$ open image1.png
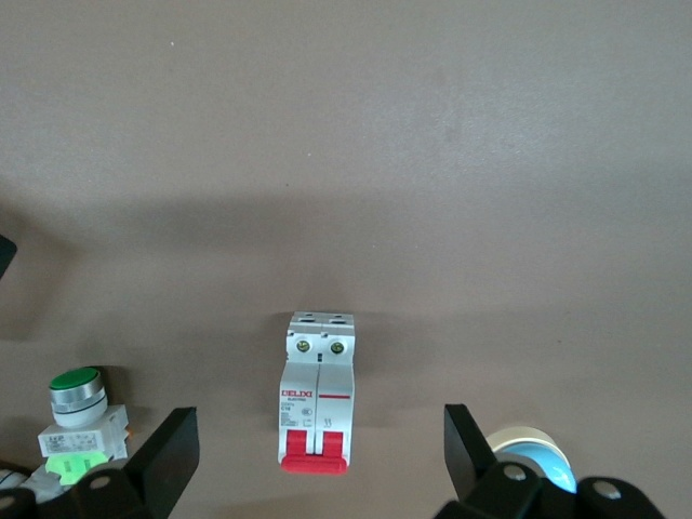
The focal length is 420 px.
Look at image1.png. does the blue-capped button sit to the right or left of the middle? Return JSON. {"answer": "right"}
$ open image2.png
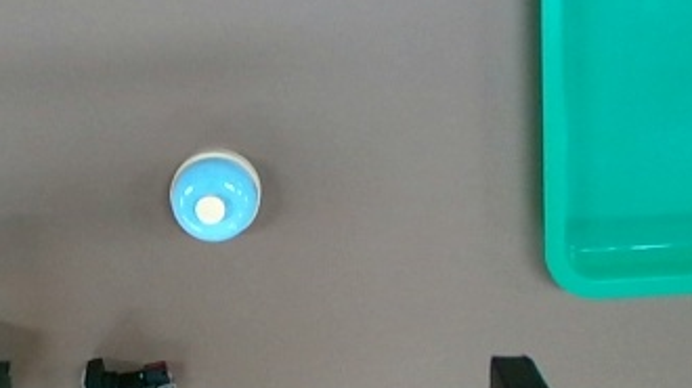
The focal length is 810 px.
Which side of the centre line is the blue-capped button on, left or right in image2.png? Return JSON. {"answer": "left"}
